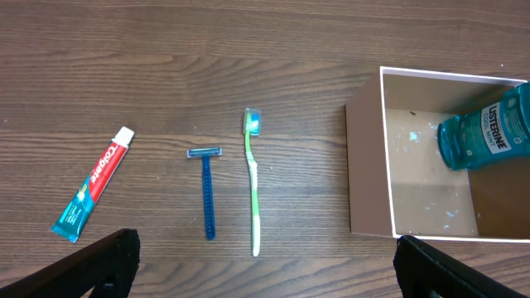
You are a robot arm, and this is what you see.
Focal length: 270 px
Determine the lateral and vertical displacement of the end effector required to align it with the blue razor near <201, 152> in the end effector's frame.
You'd move 8.1 centimeters left and 8.1 centimeters down.

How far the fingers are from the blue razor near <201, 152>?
My estimate: 26.1 centimeters.

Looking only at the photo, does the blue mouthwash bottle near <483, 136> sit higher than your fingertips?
Yes.

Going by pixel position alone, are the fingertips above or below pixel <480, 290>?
In the photo, the fingertips are above pixel <480, 290>.

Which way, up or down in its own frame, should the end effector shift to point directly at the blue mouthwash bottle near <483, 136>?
Shift down.

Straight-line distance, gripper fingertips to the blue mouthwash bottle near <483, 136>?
35.6 centimeters in a straight line.

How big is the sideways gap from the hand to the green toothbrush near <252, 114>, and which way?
For the green toothbrush near <252, 114>: 1.8 centimeters left.

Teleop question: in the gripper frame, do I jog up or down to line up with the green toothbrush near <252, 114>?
Shift down.

